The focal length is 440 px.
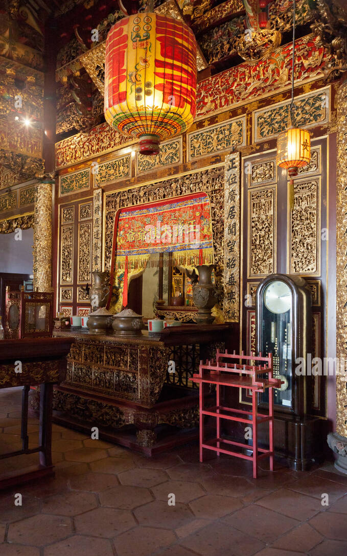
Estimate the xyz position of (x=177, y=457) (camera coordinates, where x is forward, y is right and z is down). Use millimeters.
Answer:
(3466, 32, 1402)

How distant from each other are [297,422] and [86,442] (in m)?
1.77

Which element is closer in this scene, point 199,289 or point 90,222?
point 199,289

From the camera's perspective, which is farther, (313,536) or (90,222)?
(90,222)

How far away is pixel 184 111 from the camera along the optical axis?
2396mm

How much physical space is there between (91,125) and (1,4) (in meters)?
1.96

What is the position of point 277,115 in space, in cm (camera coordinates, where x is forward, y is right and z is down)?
(404, 98, -153)

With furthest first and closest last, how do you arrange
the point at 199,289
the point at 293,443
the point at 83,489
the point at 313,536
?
the point at 199,289, the point at 293,443, the point at 83,489, the point at 313,536

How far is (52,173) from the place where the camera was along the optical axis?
22.2 ft

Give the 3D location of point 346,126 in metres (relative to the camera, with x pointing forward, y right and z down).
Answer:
(3.30, 1.33, -1.16)

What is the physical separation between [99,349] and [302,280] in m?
2.01

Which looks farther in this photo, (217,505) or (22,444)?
(22,444)

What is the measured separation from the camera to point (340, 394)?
130 inches

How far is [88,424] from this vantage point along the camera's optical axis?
416 centimetres

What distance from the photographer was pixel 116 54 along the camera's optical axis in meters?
2.38

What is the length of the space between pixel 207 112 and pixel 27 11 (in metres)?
3.48

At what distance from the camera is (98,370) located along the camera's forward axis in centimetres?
423

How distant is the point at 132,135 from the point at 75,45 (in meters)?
4.32

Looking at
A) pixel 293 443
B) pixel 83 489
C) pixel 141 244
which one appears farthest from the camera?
pixel 141 244

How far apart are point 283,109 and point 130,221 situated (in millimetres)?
2394

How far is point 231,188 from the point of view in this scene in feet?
14.3

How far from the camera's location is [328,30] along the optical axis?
3215 mm

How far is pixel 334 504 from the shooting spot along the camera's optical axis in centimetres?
267
